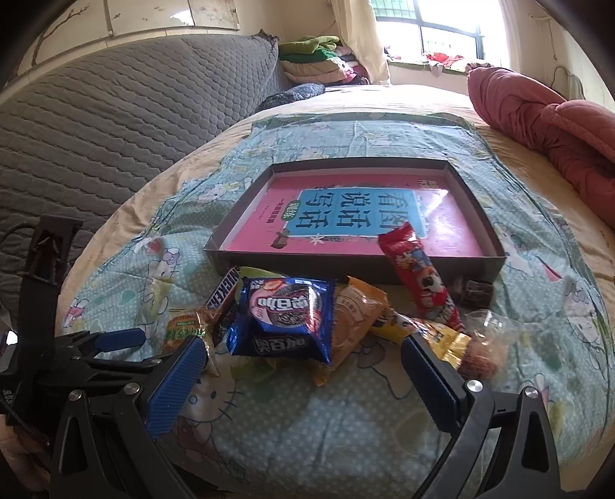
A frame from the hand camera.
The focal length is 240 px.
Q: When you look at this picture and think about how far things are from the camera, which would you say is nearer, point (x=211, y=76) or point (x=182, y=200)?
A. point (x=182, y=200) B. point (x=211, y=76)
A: A
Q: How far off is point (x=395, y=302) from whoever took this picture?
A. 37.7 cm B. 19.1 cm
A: B
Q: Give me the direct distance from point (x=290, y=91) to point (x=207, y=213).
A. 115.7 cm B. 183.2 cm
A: A
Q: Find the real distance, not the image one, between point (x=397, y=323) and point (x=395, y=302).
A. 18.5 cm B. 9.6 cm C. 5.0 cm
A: C
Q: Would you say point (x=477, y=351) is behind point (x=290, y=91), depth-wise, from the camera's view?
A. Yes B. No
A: B
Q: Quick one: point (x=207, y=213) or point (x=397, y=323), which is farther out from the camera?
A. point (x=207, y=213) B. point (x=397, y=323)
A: A
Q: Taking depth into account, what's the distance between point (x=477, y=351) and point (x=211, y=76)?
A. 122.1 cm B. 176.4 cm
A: A
